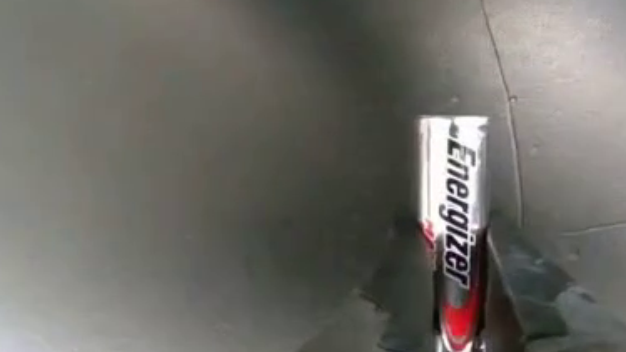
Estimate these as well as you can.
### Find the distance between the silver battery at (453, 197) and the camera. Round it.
4 in

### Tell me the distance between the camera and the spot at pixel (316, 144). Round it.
4 in

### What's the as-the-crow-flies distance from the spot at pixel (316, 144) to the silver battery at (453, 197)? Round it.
1 in

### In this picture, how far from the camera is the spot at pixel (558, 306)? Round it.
3 in

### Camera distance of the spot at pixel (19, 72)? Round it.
4 in

